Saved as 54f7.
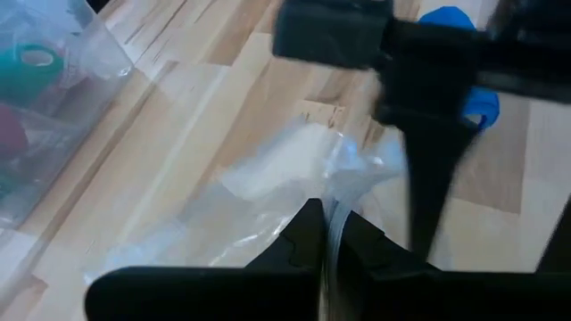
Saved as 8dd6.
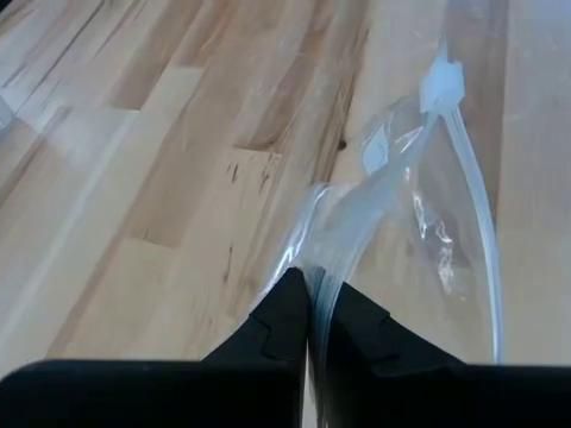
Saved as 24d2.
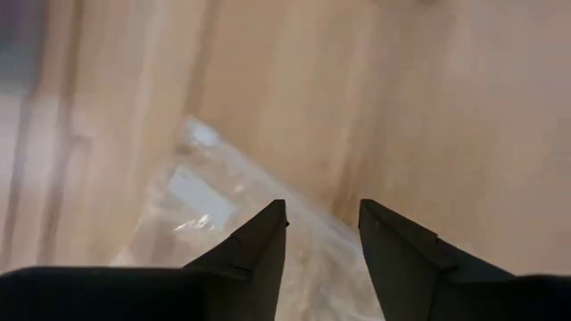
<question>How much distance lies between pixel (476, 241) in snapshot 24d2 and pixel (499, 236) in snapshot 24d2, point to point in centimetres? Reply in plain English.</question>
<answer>Best guess: 1.0 centimeters.</answer>
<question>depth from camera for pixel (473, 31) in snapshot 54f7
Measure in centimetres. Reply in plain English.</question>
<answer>9.0 centimeters.</answer>
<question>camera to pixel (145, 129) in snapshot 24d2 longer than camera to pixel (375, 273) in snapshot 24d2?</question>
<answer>yes</answer>
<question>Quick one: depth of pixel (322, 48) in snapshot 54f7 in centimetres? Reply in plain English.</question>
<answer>Close to 9.3 centimeters.</answer>
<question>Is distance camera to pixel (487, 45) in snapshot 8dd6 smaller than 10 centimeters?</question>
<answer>no</answer>
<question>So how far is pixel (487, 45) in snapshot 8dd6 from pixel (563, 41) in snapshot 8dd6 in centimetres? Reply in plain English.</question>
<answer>~4.7 centimeters</answer>
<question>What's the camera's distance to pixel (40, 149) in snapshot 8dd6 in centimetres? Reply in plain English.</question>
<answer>31.3 centimeters, roughly.</answer>
